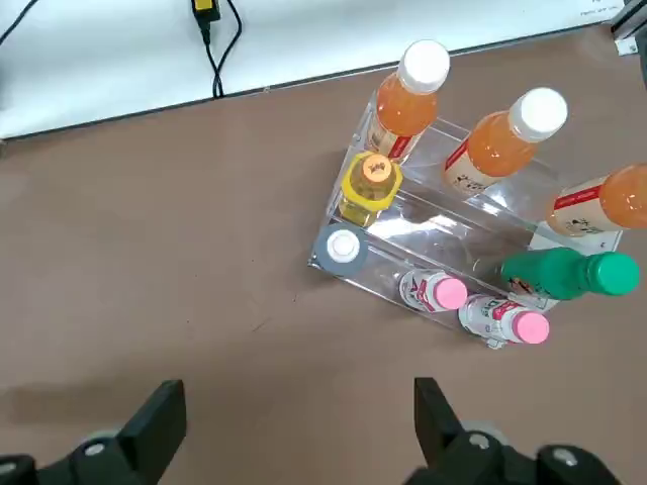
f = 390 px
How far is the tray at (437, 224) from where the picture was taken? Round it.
66 cm
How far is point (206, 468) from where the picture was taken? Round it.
66 cm
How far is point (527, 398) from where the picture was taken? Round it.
66 cm
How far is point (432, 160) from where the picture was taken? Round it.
50 cm
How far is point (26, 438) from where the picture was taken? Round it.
67 cm
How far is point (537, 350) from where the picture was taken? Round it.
67 cm
